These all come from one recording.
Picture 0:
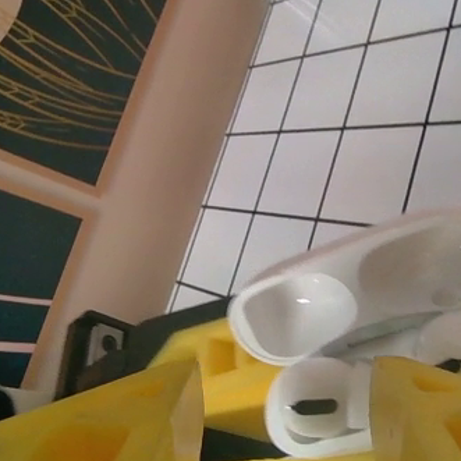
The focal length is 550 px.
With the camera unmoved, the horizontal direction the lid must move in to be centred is left.
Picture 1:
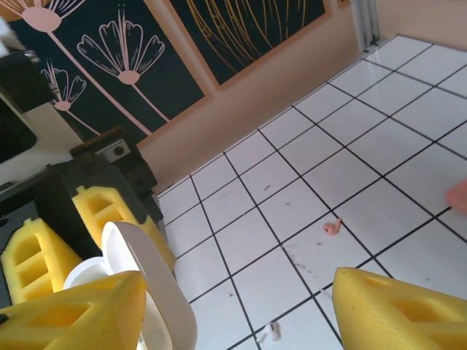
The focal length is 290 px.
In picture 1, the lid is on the left.
